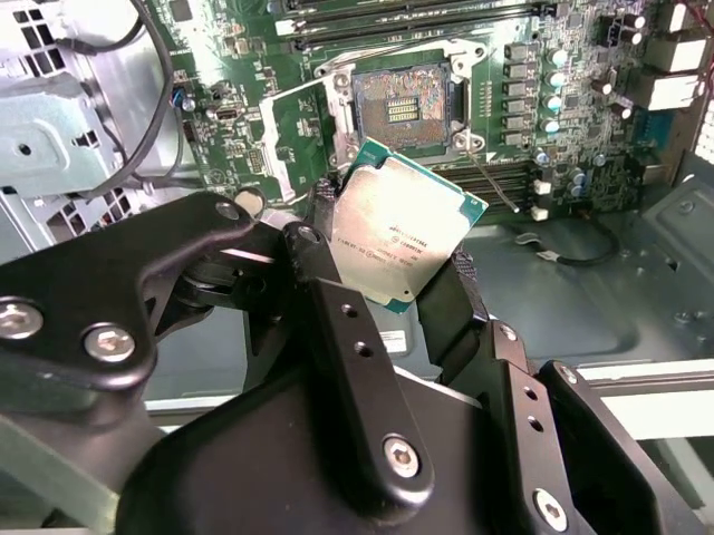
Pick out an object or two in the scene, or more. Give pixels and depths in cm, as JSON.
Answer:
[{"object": "cpu cover", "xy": [343, 112], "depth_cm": 27.4}]

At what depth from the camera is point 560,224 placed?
1.034 feet

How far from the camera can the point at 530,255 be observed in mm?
297

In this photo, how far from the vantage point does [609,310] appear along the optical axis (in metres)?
0.244

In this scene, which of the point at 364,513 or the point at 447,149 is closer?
the point at 364,513

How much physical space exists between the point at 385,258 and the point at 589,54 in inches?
8.18

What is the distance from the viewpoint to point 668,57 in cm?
23.7

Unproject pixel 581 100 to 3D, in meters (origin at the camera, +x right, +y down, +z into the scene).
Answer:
(0.141, -0.103, 0.273)

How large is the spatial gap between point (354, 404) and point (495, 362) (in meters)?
0.049

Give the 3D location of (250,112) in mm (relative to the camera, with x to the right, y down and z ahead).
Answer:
(-67, -98, 282)

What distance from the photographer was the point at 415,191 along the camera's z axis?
5.49 inches

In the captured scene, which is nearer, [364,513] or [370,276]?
[364,513]

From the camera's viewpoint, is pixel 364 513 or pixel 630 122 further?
pixel 630 122

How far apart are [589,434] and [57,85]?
254 mm

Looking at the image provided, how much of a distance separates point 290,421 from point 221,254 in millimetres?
48

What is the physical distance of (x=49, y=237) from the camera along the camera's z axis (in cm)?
24.8

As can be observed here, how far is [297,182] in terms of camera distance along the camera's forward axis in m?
0.309

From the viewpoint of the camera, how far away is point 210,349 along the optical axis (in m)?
0.251
